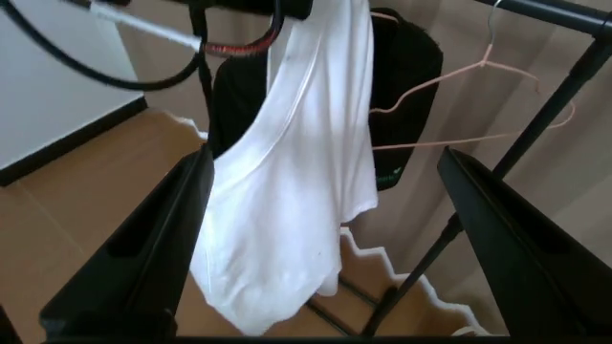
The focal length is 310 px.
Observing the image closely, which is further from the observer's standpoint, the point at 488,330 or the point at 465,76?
the point at 488,330

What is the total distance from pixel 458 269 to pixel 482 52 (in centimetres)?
79.6

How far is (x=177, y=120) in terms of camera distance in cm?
199.7

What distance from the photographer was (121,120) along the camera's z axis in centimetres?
191.1

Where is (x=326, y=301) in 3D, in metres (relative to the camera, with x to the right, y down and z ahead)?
(0.089, 0.537, 1.302)

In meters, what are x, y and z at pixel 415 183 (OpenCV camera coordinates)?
(0.355, 0.034, 1.004)

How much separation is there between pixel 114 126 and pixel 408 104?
1875mm

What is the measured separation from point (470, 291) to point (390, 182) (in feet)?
2.10

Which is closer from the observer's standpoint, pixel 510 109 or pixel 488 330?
pixel 510 109

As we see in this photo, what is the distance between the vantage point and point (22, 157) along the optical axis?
1.56 metres

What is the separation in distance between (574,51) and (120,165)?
192.8 cm

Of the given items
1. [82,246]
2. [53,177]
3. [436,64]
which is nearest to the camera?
[436,64]

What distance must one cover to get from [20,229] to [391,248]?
5.611 ft

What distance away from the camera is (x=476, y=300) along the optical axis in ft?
3.88

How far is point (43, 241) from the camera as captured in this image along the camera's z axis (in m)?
1.42

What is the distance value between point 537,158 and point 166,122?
1939 millimetres

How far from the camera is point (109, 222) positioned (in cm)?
150.1

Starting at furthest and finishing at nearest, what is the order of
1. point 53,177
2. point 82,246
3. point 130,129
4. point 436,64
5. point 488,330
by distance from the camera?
1. point 130,129
2. point 53,177
3. point 82,246
4. point 488,330
5. point 436,64

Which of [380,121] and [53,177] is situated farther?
[53,177]

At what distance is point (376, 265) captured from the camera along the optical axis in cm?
143.5

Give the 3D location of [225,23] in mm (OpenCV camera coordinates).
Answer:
(-281, -527, 1088)

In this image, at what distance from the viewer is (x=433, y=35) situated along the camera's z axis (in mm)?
677

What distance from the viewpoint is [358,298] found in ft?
4.36
